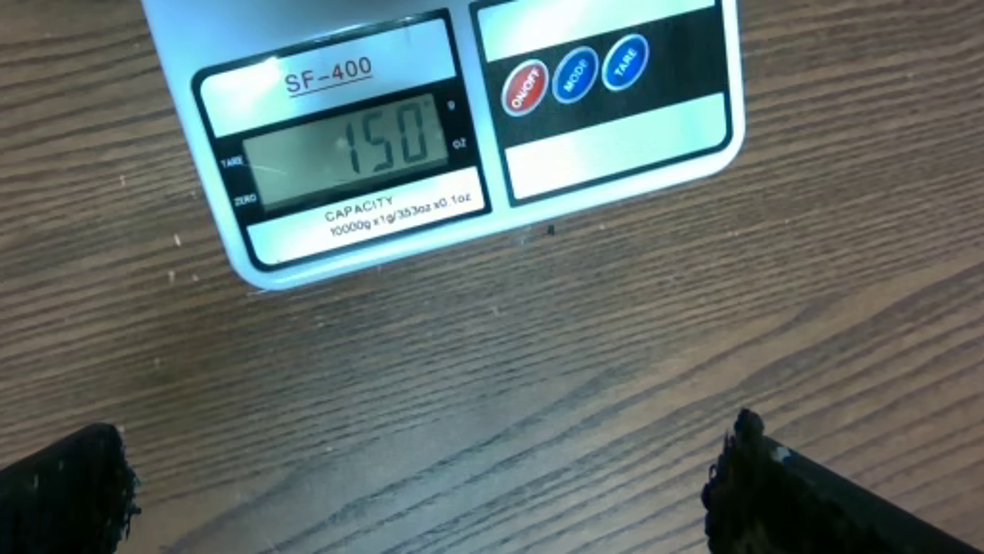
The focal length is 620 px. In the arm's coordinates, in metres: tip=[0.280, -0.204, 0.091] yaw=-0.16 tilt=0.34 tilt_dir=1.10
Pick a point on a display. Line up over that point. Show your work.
Display: pixel (358, 148)
Going straight down, the gripper lands at: (397, 309)
Gap right in the picture ≈ -0.012 m
Gap up in the picture ≈ 0.049 m
Picture right, in the arm's axes = (cos(yaw), sin(yaw)) = (cos(-0.16), sin(-0.16)) = (0.987, -0.159)
Picture up, in the arm's axes = (-sin(yaw), cos(yaw)) = (0.159, 0.987)
Move = gap right × picture right + gap up × picture up = -0.012 × (0.987, -0.159) + 0.049 × (0.159, 0.987) = (-0.004, 0.050) m
Target = tip + move = (0.280, -0.204) + (-0.004, 0.050) = (0.276, -0.154) m
Length of the move = √((-0.004)² + 0.050²) = 0.050 m
Lined up before the move (within 0.02 m)? 0.050 ≥ 0.02, so no
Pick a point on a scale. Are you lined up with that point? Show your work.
Scale: pixel (451, 60)
Going straight down, the gripper lands at: (397, 309)
Gap right in the picture ≈ 0.013 m
Gap up in the picture ≈ 0.072 m
Picture right, in the arm's axes = (cos(yaw), sin(yaw)) = (cos(-0.16), sin(-0.16)) = (0.987, -0.159)
Picture up, in the arm's axes = (-sin(yaw), cos(yaw)) = (0.159, 0.987)
Move = gap right × picture right + gap up × picture up = 0.013 × (0.987, -0.159) + 0.072 × (0.159, 0.987) = (0.024, 0.069) m
Target = tip + move = (0.280, -0.204) + (0.024, 0.069) = (0.304, -0.135) m
Length of the move = √(0.024² + 0.069²) = 0.073 m
Lined up (within 0.02 m)? 0.073 ≥ 0.02, so no
